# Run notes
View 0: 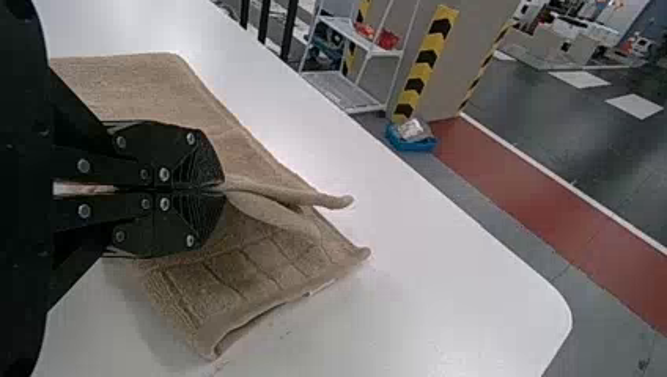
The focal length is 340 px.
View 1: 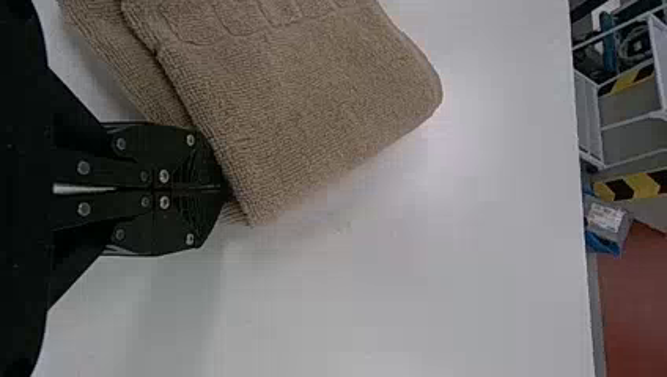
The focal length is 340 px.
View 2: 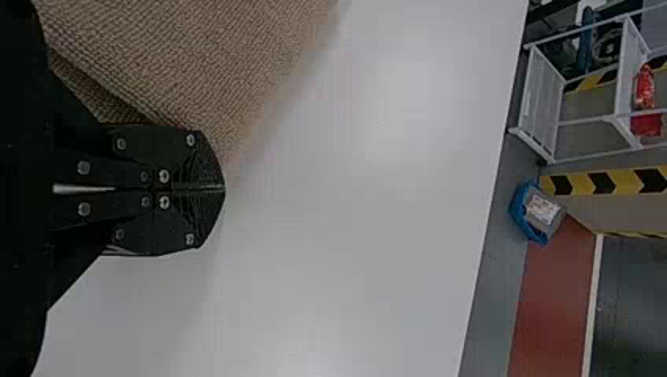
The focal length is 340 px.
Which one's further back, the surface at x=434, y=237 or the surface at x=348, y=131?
the surface at x=434, y=237

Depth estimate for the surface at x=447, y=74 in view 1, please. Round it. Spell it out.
one foot

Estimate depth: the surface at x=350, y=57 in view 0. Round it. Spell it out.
nine feet

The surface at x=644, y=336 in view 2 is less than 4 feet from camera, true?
no

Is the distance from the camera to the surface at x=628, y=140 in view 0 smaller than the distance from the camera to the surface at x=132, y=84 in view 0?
no

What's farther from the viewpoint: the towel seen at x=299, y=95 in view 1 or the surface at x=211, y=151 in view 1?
the towel seen at x=299, y=95 in view 1

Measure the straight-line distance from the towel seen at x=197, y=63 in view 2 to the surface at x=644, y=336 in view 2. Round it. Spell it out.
thirteen feet

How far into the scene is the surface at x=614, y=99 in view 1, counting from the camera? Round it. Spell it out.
six feet

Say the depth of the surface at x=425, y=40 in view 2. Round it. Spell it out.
one foot

